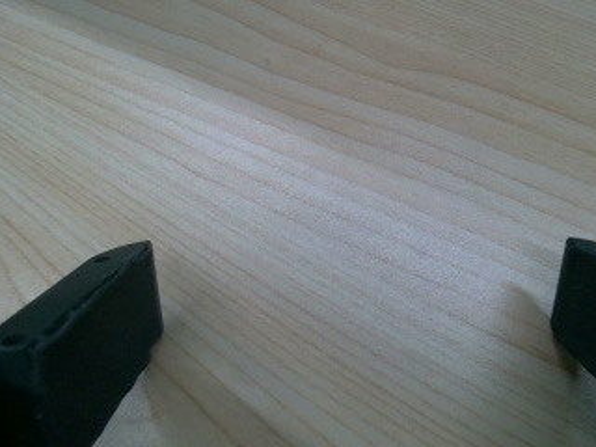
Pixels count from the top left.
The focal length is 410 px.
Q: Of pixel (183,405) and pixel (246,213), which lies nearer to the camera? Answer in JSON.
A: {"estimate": "pixel (183,405)"}
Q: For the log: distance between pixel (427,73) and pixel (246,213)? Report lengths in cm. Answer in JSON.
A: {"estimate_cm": 7.8}
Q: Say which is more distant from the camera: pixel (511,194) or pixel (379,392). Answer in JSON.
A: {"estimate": "pixel (511,194)"}
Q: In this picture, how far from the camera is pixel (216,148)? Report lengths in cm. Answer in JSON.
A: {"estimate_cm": 12.6}
